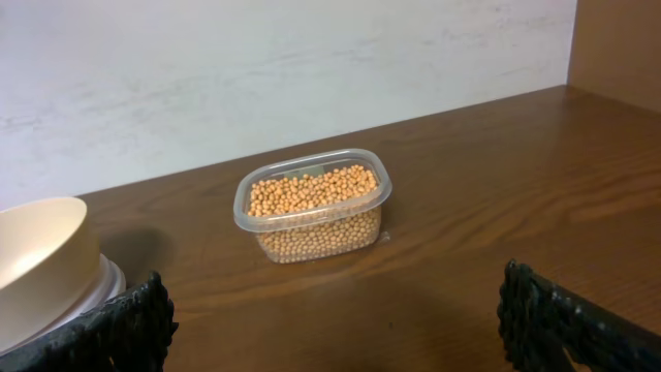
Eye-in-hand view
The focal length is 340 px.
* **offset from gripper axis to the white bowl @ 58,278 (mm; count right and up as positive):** (-221, -112)
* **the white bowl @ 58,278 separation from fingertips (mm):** 285
